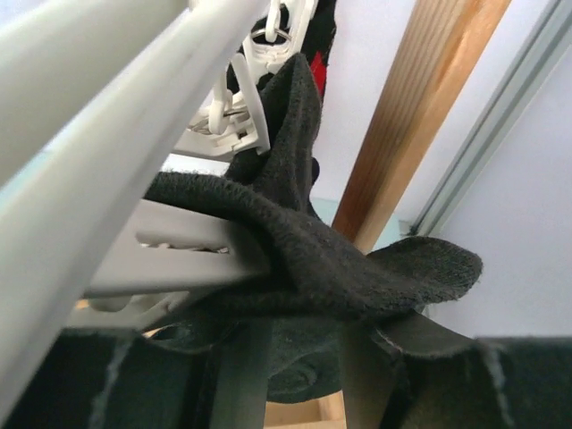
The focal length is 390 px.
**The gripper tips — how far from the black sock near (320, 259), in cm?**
6.2 cm

